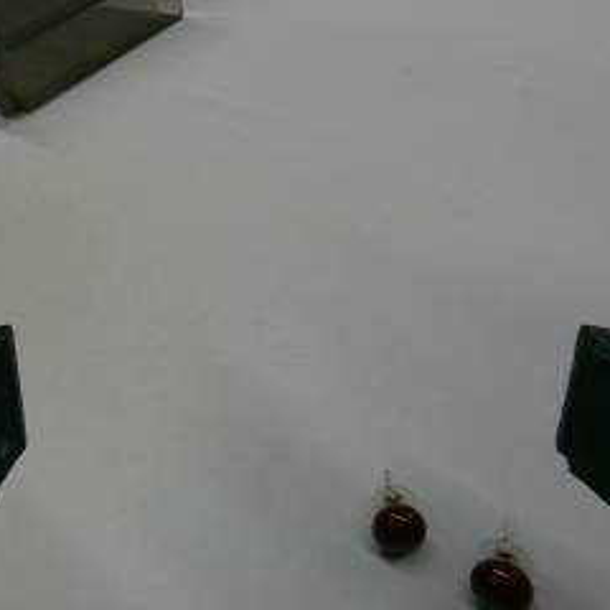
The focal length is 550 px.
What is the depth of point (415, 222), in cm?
19.5
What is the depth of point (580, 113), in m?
0.219
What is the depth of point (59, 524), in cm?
14.3
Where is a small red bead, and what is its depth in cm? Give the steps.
Position in the image: (397, 519)
Opposite edges: (374, 529), (425, 529)
Size in pixels = 425 - 374 = 51 px
Physical size ≈ 1.1 cm
Distance from the camera = focal length · physical size / size in pixels = 550 · 1.1 / 51 = 11.9 cm
